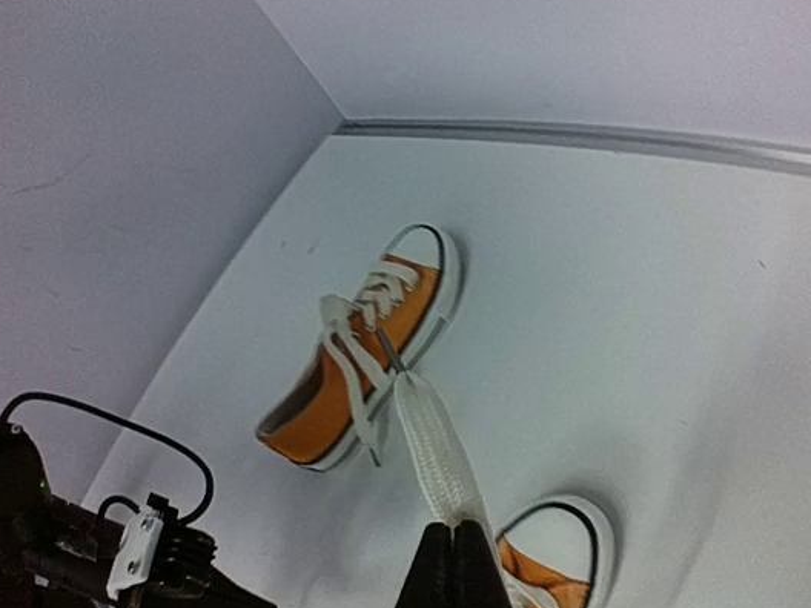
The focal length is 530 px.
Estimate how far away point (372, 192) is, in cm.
64.2
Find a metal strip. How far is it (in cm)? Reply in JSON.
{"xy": [793, 160], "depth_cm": 39.8}
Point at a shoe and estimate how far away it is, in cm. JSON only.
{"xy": [407, 295], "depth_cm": 45.5}
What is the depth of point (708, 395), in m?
0.328
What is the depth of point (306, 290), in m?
0.587
